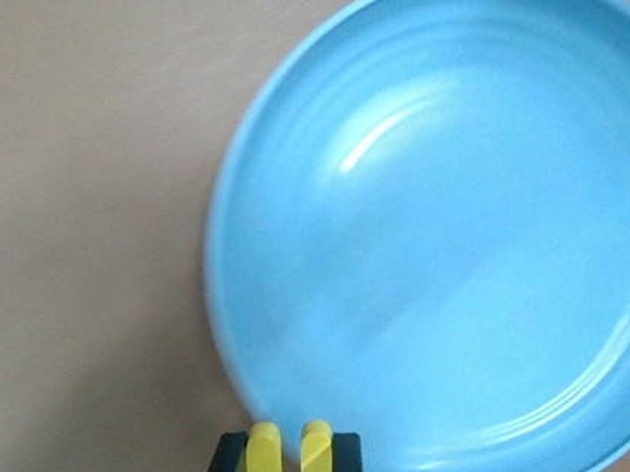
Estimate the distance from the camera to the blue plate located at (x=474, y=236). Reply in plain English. Measured from the camera, the blue plate located at (x=474, y=236) is 22.0 cm away.
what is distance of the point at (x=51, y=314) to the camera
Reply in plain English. The distance between the lens and the point at (x=51, y=314) is 20.6 cm.
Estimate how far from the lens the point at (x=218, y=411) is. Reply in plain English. In this image, the depth of the point at (x=218, y=411) is roughly 21.9 cm.
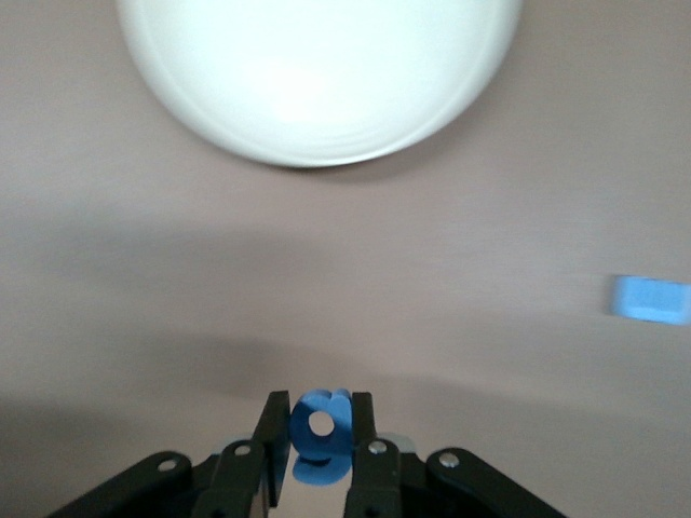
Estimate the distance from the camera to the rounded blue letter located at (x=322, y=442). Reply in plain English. Measured from the camera, the rounded blue letter located at (x=322, y=442) is 14.5 cm away.
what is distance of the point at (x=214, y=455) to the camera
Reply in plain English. The distance between the lens and the point at (x=214, y=455) is 12.5 cm.
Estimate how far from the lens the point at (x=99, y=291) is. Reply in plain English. In this image, the depth of the point at (x=99, y=291) is roughly 24.1 cm.
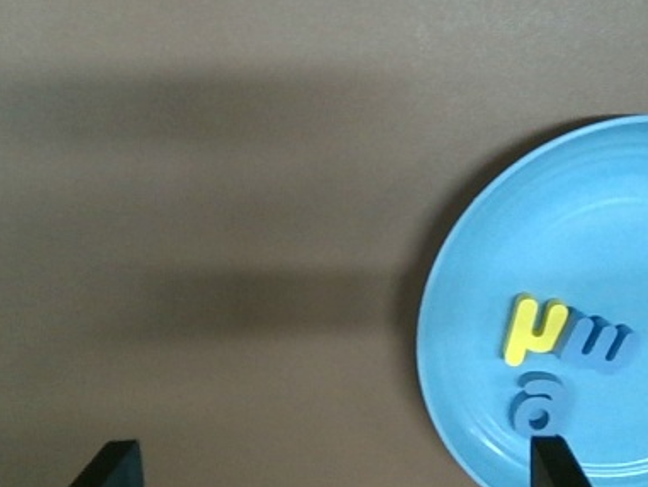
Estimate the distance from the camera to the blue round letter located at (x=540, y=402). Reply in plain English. Measured from the camera, the blue round letter located at (x=540, y=402) is 30.5 cm away.
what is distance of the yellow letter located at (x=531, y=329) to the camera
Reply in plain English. The distance between the lens and the yellow letter located at (x=531, y=329) is 29.8 cm.
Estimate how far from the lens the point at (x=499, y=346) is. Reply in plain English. In this image, the depth of the point at (x=499, y=346) is roughly 30.5 cm.
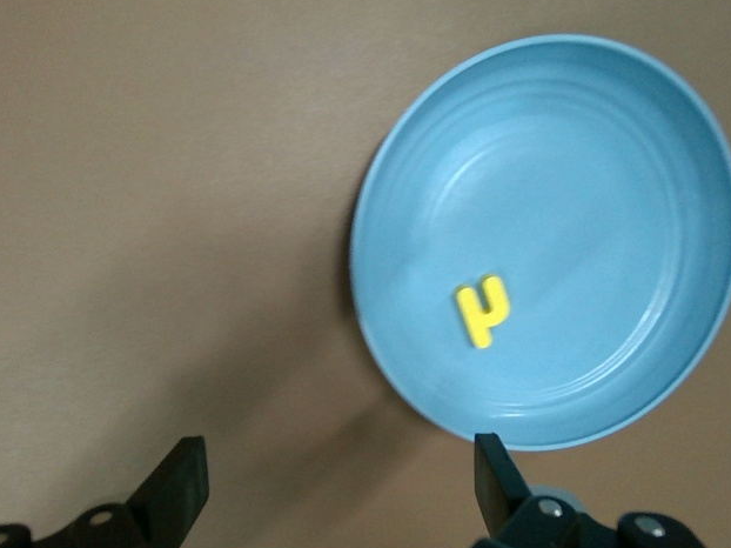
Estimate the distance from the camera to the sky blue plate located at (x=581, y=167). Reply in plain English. Measured from the camera, the sky blue plate located at (x=581, y=167) is 22.8 cm away.
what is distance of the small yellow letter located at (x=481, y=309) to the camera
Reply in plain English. The distance between the lens and the small yellow letter located at (x=481, y=309) is 23.1 cm.
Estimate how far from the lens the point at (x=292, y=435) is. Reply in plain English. In this image, the depth of the point at (x=292, y=435) is roughly 23.5 cm.
